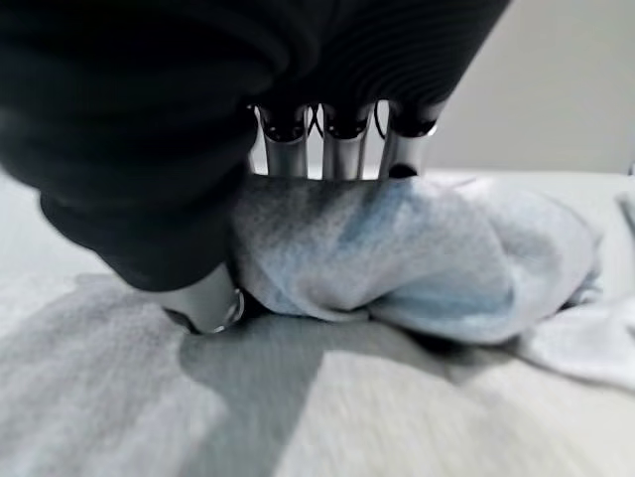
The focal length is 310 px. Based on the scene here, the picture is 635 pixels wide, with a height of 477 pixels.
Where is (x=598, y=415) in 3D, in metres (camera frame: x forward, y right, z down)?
(0.114, 0.109, 0.060)

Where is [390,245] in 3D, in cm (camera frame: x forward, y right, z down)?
(9.8, 2.7, -0.2)

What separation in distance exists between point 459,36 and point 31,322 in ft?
0.533

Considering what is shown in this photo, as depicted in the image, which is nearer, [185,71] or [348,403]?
[185,71]

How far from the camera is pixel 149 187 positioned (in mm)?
58

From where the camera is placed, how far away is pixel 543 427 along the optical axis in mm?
104

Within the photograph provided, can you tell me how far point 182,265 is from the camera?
3.20 inches

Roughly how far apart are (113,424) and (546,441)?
134 mm

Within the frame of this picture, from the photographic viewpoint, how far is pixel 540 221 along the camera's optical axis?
11.9cm

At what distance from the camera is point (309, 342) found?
0.115 metres

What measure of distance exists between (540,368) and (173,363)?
0.148 metres

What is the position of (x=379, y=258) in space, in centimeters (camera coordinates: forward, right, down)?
(9.9, 2.4, 0.2)

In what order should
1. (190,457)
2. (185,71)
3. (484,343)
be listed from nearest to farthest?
(185,71)
(190,457)
(484,343)

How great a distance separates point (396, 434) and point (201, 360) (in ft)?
0.220

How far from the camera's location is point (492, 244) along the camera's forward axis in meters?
0.104

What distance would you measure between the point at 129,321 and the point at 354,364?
0.289 feet

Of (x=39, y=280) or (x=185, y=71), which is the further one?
(x=39, y=280)

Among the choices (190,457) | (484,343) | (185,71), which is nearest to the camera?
(185,71)

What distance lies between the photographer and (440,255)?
0.330 feet

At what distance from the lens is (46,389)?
0.328 feet

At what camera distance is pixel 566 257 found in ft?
0.402

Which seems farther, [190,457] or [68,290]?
[68,290]

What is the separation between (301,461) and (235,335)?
50mm
